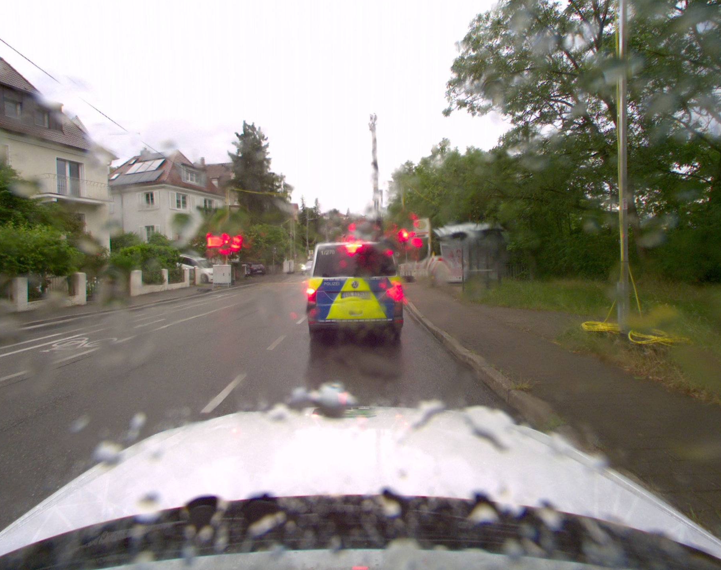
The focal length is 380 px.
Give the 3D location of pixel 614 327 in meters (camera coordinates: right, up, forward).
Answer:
(3.49, -0.57, 5.60)

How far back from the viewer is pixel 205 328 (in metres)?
8.99

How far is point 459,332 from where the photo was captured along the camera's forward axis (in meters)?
7.64

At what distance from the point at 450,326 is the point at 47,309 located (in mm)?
12808

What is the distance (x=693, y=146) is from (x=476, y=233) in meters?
7.61

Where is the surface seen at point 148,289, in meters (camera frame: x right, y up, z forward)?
(-10.25, -0.22, 18.04)

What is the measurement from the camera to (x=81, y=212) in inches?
855

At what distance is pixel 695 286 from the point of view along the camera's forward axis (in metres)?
11.6

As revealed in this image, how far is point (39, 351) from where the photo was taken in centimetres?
647

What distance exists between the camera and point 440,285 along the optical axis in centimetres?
2036

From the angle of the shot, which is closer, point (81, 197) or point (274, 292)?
point (274, 292)

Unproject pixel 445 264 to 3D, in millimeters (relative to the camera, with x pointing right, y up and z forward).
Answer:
(4127, 1054, 19311)

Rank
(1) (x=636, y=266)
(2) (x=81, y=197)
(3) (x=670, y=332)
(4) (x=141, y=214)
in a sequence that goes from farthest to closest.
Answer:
(4) (x=141, y=214)
(2) (x=81, y=197)
(1) (x=636, y=266)
(3) (x=670, y=332)

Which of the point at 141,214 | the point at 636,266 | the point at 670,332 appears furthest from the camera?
the point at 141,214

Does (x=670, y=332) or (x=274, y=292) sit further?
(x=274, y=292)

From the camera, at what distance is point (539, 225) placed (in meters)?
19.5

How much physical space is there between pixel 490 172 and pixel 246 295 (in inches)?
449

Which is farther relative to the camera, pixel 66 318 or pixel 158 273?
pixel 158 273

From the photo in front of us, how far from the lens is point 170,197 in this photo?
33.5 meters

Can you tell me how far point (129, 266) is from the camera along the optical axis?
55.8 ft

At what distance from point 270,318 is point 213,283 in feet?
44.6

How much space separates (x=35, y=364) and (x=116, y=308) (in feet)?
26.8

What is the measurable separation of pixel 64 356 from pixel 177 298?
10.6m
